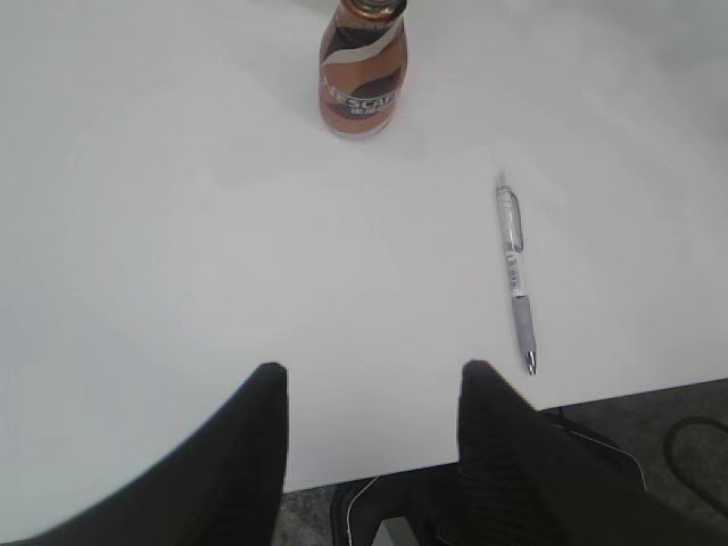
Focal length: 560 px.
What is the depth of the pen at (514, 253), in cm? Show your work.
Physical span ≈ 14.8 cm
Opposite edges: (504, 175), (529, 372)
Apparent span = √((529 − 504)² + (372 − 175)²) = 199 px
Distance from the camera = focal length × physical span / apparent span = 560 × 14.8 / 199 = 41.6 cm
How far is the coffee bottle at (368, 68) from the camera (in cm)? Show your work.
Physical span ≈ 5.4 cm
Opposite edges: (320, 68), (405, 68)
Apparent span = 405 − 320 = 85 px
Distance from the camera = focal length × physical span / apparent span = 560 × 5.4 / 85 = 35.6 cm
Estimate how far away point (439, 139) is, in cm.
43.2
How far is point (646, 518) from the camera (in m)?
0.066
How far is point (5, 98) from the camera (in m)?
0.407
